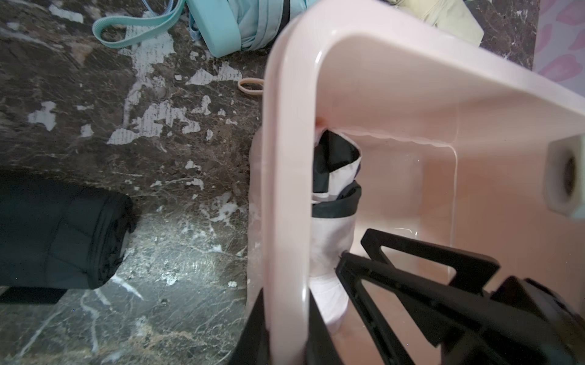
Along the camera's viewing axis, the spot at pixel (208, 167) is 7.3 in out.
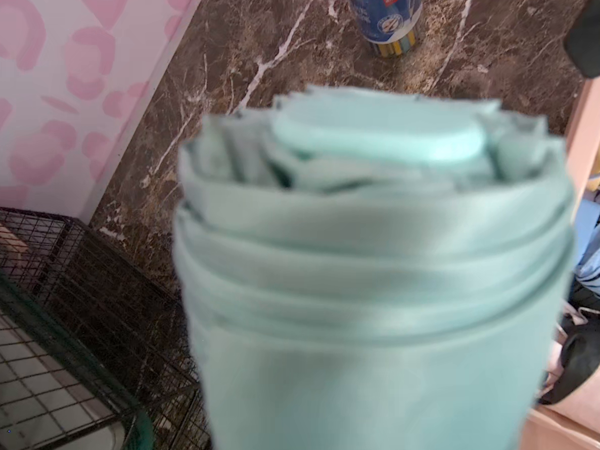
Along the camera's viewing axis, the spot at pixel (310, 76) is 14.6 in out.
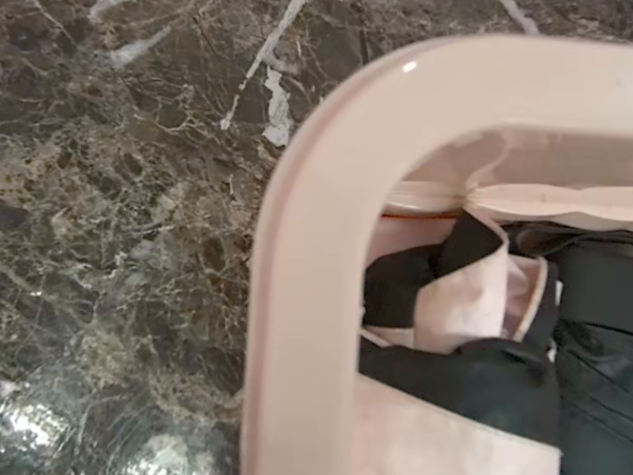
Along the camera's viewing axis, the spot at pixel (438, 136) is 3.3 in out.
